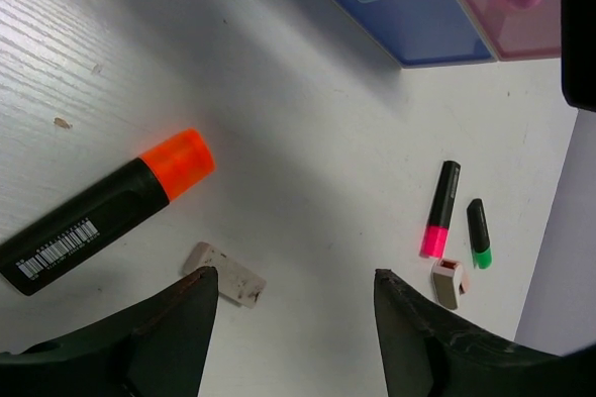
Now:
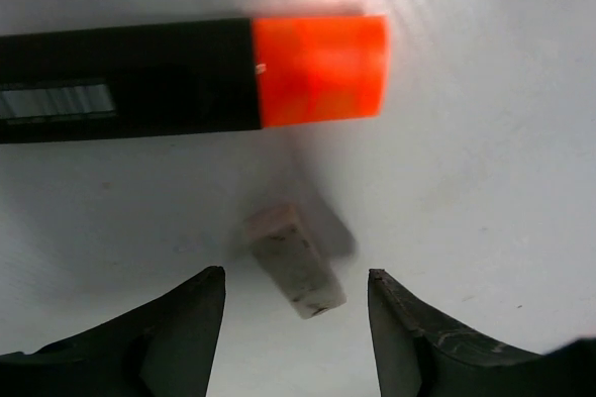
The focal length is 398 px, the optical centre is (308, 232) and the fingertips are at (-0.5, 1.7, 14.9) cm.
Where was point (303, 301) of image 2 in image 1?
[244, 295]
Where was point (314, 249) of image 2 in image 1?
[230, 257]
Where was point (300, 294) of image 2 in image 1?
[240, 291]
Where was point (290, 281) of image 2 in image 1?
[230, 285]
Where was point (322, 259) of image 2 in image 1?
[237, 262]
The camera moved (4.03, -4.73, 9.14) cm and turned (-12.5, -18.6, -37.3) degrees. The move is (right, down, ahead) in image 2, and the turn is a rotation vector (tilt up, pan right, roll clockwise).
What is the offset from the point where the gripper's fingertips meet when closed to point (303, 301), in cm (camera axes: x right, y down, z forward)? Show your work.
Match in image 1: (244, 295)
Lens distortion: small
Corrected for the turn = (244, 295) rotated by (12.5, 18.6, 37.3) degrees = (368, 203)
Parallax in y = 203 − 301 = -98 px
Pixels from centre = 203 − 232 = -29 px
Depth = (focal length × move down − pixels from centre × move ahead) / parallax = (398 × (-4.73) − (-29) × 9.14) / (-98) = (-1882.54 − (-265.06)) / (-98) = -1617.48 / (-98) = 16.5 cm
Right of the camera = (x − centre x) × depth / focal length = (303 − 308) × 16.5 / 398 = -0.2 cm
Down from the camera = (y − centre y) × depth / focal length = (301 − 232) × 16.5 / 398 = 2.9 cm
From the fingertips = (right, down, depth) − fingertips = (-0.2, 2.9, 16.5) − (-0.5, 1.7, 14.9) = (0.3, 1.2, 1.6) cm
Is that point where the fingertips would close? no
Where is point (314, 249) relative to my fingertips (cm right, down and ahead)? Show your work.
Match in image 1: (230, 257)
Lens distortion: small
Corrected for the turn = (230, 257) rotated by (12.5, 18.6, 37.3) degrees = (381, 163)
Parallax in y = 163 − 249 = -86 px
Pixels from centre = 163 − 232 = -69 px
Depth = (focal length × move down − pixels from centre × move ahead) / parallax = (398 × (-4.73) − (-69) × 9.14) / (-86) = (-1882.54 − (-630.66)) / (-86) = -1251.88 / (-86) = 14.6 cm
Right of the camera = (x − centre x) × depth / focal length = (314 − 308) × 14.6 / 398 = 0.2 cm
Down from the camera = (y − centre y) × depth / focal length = (249 − 232) × 14.6 / 398 = 0.6 cm
From the fingertips = (right, down, depth) − fingertips = (0.2, 0.6, 14.6) − (-0.5, 1.7, 14.9) = (0.7, -1.1, -0.3) cm
Is that point where the fingertips would close? maybe
